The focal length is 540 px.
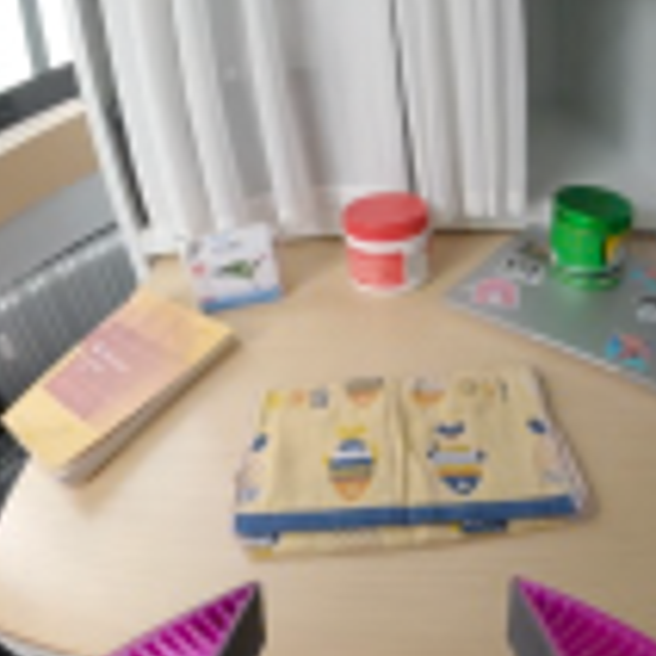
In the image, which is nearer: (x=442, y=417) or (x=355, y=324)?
(x=442, y=417)

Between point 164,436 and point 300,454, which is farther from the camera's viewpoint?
point 164,436

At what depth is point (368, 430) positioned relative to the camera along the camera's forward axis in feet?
1.442

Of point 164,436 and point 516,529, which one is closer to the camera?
point 516,529

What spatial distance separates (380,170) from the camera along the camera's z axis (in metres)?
0.653

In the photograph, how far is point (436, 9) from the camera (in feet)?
1.641

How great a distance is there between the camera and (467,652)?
281 mm

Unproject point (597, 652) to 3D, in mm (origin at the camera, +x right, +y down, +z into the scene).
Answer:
(59, 71, 93)

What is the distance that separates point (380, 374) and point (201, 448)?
179 mm

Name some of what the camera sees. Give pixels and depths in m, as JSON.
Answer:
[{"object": "light wooden table", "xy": [157, 541], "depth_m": 0.386}, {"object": "towel", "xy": [405, 454], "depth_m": 0.411}, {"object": "red lid", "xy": [386, 213], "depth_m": 0.582}, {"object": "green cup", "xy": [591, 232], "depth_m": 0.505}, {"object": "flat tan box", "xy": [120, 374], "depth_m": 0.535}]

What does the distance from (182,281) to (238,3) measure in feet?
1.219

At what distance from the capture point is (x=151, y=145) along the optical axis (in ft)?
1.983

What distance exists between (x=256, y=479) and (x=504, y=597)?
8.28 inches

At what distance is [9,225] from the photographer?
2.730 feet

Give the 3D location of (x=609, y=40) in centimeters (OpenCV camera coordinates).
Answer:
(49.0, -53.9, 78.0)

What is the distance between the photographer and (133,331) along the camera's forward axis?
591 mm

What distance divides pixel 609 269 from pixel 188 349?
452mm

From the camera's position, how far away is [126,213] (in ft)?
2.443
